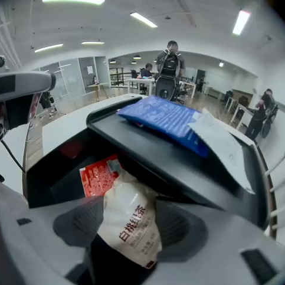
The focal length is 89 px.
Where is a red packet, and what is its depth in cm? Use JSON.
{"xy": [99, 175], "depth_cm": 13.1}
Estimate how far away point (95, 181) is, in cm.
12.5
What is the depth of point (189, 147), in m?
0.077
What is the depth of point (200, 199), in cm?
5.1
